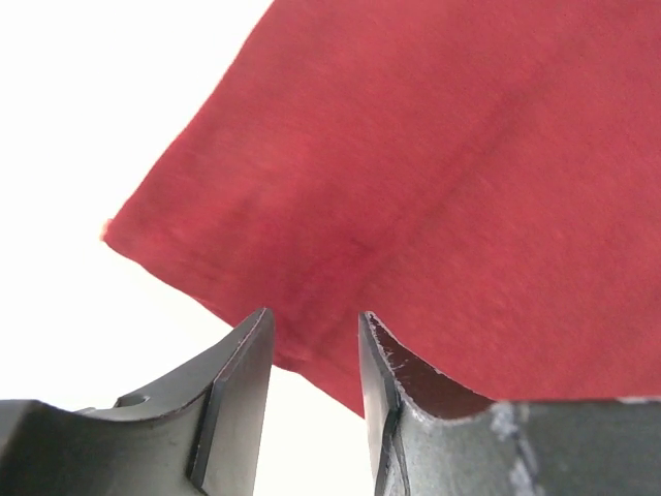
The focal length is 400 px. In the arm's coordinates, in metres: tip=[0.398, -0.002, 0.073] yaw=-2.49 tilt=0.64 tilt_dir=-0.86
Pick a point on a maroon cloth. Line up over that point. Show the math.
Maroon cloth: pixel (437, 165)
Going straight down, the gripper lands at: (324, 274)
Error right in the picture ≈ 0.055 m
Error up in the picture ≈ 0.055 m
Picture right, in the arm's axes = (cos(yaw), sin(yaw)) = (cos(-2.49), sin(-2.49)) = (-0.795, -0.606)
Picture up, in the arm's axes = (-sin(yaw), cos(yaw)) = (0.606, -0.795)
Move = error right × picture right + error up × picture up = 0.055 × (-0.795, -0.606) + 0.055 × (0.606, -0.795) = (-0.010, -0.077) m
Goal = tip + move = (0.398, -0.002) + (-0.010, -0.077) = (0.388, -0.079) m
Distance to move = √((-0.010)² + (-0.077)²) = 0.078 m
Lined up before moving (within 0.02 m)? 0.078 ≥ 0.02, so no
